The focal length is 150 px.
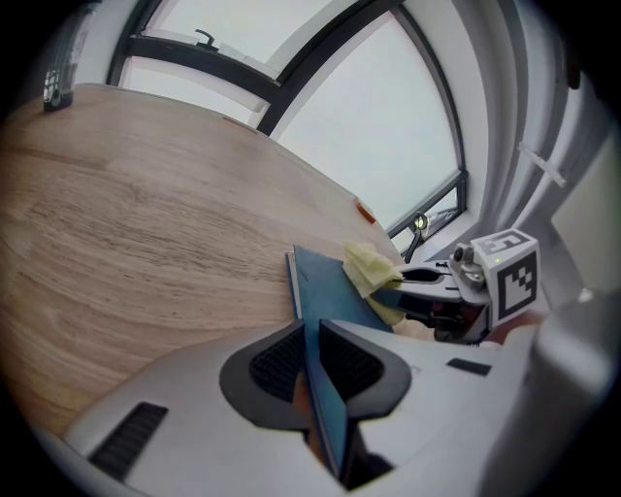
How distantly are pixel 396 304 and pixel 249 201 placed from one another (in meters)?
0.21

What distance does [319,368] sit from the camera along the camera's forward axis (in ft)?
0.34

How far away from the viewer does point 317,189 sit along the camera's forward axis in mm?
360

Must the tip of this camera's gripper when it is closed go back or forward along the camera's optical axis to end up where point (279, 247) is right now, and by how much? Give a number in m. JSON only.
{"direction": "forward", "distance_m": 0.050}

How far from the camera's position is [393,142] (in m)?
0.82

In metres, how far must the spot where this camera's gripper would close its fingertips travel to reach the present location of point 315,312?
0.02

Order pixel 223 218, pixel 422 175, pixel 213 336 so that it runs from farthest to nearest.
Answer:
pixel 422 175 → pixel 223 218 → pixel 213 336

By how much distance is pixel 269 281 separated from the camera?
12.6 cm

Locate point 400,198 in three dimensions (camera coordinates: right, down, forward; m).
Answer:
(0.864, -0.475, 1.248)

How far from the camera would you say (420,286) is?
5.27 inches

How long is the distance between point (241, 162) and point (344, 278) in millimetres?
246

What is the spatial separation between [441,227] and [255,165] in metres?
2.64

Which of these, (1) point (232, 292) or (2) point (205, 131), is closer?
(1) point (232, 292)

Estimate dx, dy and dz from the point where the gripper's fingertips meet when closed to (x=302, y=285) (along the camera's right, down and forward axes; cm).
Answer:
(-1.6, -1.8, 2.3)

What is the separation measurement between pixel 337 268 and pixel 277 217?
101mm

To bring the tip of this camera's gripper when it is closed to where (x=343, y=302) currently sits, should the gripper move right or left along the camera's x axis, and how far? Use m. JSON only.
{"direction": "right", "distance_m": 0.027}

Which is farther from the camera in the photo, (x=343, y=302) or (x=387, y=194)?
(x=387, y=194)

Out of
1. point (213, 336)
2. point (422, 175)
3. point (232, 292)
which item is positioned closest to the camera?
point (213, 336)

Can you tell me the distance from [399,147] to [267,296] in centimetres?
127.6

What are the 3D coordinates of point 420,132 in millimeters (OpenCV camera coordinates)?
(823, -864, 770)

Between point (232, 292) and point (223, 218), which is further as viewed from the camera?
point (223, 218)

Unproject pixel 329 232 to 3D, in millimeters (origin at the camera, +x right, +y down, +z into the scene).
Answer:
(33, -27, 255)

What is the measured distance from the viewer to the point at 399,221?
1.50m

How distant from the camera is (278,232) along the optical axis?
0.568 feet

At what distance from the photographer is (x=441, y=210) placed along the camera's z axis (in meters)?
1.70

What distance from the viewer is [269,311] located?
0.11 meters

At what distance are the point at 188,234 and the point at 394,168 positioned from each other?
1331mm
